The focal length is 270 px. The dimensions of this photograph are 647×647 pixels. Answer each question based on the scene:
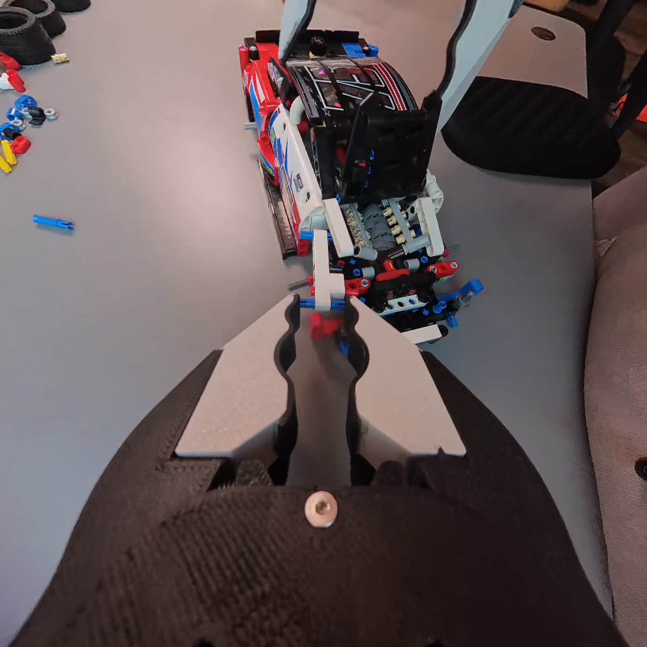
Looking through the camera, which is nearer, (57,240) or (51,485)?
(51,485)

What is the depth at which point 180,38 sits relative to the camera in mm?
288

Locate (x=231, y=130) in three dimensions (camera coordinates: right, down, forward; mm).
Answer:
(-83, -173, 244)

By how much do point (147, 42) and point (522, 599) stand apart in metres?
0.458

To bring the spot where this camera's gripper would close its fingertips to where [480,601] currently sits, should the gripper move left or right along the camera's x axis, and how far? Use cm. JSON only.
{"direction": "right", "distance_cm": 2.3}

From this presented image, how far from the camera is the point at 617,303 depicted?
176 millimetres

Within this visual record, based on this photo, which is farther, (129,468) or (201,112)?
(201,112)

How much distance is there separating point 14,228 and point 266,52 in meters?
0.224

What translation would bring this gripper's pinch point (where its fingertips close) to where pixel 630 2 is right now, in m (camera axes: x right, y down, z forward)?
(0.664, -0.681, 0.435)

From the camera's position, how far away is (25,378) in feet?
0.490

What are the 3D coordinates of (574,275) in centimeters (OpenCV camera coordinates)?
(20.9, -4.0, 22.6)

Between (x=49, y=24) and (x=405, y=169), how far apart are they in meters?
0.377

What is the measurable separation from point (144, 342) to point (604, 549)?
0.944ft

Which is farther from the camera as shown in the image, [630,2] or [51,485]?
[630,2]

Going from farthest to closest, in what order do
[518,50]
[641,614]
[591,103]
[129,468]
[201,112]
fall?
[518,50]
[591,103]
[201,112]
[641,614]
[129,468]

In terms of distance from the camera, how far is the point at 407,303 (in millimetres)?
166

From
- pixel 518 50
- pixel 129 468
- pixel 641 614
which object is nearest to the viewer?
pixel 129 468

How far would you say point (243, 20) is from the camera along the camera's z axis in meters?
0.316

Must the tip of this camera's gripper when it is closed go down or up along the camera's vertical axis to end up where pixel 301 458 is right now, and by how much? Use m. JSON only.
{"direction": "down", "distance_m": 0.089}

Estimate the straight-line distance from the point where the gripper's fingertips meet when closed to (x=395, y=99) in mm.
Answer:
134

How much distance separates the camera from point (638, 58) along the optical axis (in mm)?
1930

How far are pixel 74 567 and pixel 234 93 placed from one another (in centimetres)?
34.7

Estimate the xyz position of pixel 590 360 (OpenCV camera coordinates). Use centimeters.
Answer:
(17.8, 2.5, 18.1)

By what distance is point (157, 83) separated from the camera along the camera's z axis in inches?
10.12

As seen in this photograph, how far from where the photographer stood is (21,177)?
0.199 m

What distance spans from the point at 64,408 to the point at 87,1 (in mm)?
425

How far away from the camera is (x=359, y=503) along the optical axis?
0.051 metres
